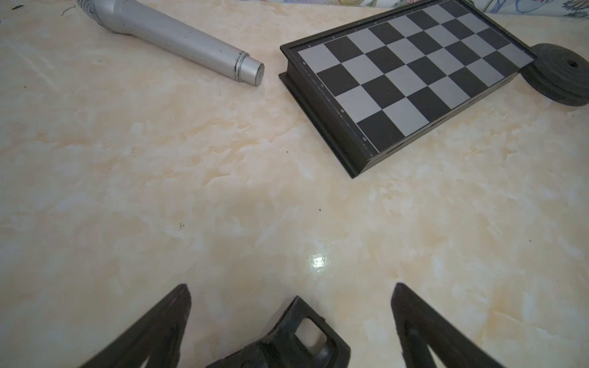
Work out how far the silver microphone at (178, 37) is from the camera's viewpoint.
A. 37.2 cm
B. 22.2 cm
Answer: B
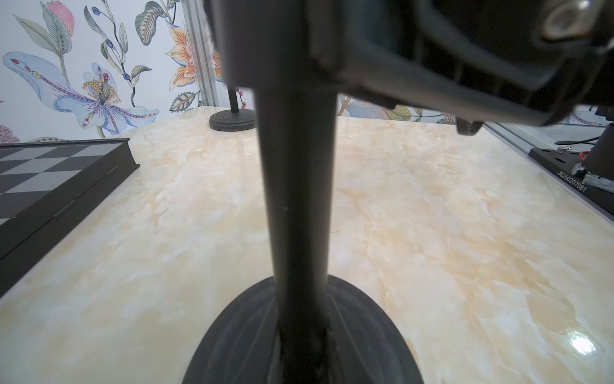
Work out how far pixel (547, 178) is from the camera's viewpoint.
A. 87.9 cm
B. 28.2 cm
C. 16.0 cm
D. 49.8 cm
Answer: B
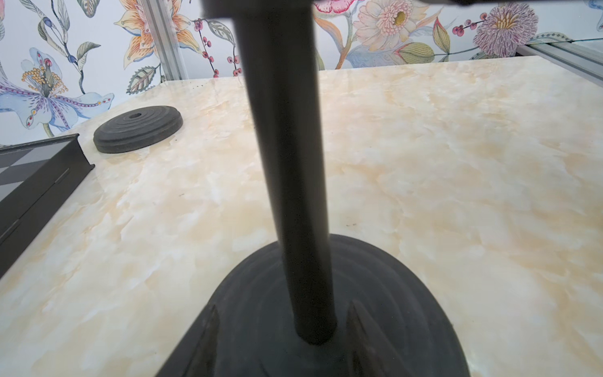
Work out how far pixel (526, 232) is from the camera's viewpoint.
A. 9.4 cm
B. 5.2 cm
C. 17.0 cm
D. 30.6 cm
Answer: C
